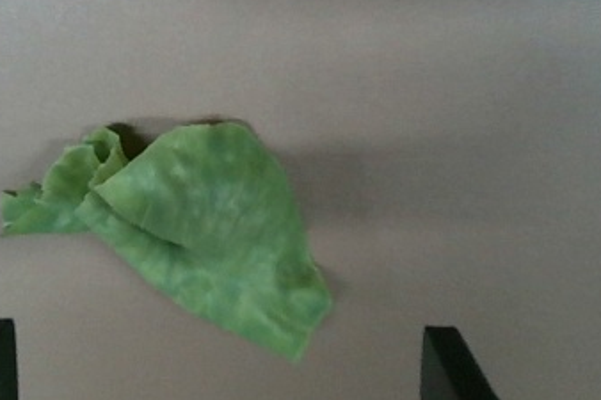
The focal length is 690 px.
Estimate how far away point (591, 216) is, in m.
0.296
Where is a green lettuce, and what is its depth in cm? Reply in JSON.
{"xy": [192, 230], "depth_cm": 25.1}
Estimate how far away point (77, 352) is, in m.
0.293
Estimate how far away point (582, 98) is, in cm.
28.4
